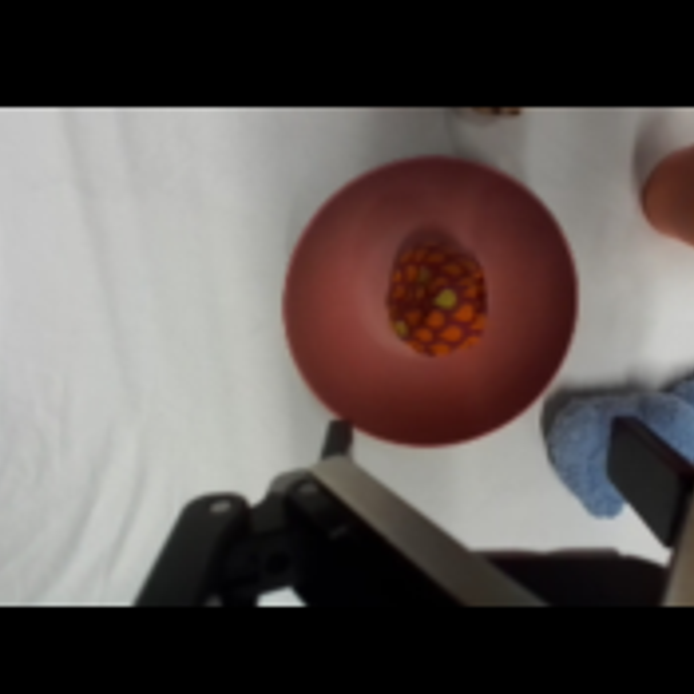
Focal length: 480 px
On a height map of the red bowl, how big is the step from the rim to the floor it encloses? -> 5 cm
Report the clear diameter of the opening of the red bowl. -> 16 cm
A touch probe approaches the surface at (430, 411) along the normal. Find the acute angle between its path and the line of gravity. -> 63°
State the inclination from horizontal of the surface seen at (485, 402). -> 63°
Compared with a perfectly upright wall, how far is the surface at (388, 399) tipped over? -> 28°
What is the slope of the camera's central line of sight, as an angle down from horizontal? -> 74°
